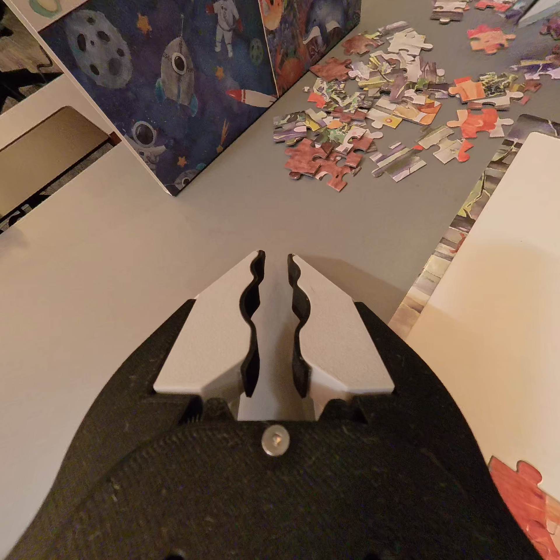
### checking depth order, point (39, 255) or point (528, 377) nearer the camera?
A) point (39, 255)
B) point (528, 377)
B

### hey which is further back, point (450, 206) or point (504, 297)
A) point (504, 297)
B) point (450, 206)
B

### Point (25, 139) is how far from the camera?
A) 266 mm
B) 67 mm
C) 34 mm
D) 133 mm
A

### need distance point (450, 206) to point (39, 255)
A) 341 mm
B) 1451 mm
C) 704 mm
A

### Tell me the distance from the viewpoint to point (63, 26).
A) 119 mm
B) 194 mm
A

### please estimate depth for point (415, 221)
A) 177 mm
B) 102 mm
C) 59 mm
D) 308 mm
A

